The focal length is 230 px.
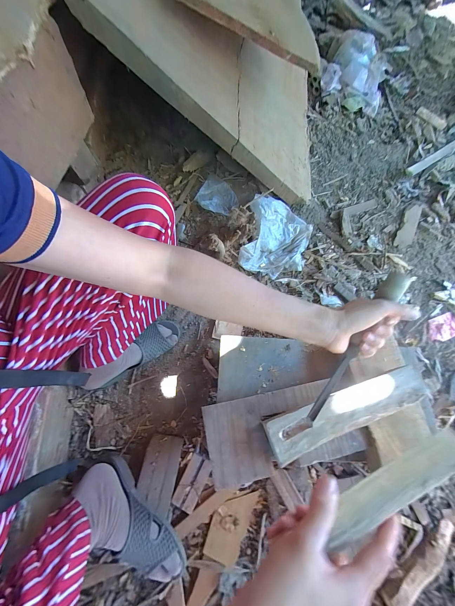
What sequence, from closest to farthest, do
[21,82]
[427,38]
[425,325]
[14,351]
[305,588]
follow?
[305,588]
[14,351]
[21,82]
[425,325]
[427,38]

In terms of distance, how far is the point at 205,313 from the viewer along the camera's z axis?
294 millimetres

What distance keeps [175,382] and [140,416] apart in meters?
0.108

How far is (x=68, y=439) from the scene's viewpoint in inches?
20.30

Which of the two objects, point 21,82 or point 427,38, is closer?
point 21,82

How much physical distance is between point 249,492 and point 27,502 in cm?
41.4

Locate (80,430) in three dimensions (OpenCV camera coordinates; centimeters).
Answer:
(-33.8, 29.5, 53.0)

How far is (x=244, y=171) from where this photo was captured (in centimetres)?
78.3

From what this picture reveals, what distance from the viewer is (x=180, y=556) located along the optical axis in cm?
41.0

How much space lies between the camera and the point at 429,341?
0.657m

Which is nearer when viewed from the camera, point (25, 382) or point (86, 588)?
point (25, 382)

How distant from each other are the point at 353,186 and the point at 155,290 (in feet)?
2.933

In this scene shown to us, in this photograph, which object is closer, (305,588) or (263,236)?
(305,588)

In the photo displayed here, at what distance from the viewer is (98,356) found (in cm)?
47.0

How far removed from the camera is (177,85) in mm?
524

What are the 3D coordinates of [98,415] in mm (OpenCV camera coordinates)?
(-297, 260, 531)

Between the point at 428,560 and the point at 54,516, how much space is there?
0.721m

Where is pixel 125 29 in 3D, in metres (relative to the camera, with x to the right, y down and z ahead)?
(-0.191, -0.514, 0.431)

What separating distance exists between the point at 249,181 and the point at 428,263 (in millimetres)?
662

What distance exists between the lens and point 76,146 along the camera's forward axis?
0.549 m

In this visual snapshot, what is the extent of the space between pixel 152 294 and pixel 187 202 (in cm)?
56.9

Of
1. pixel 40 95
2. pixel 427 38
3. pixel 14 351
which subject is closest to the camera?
pixel 14 351

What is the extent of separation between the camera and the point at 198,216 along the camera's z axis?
73.8 centimetres
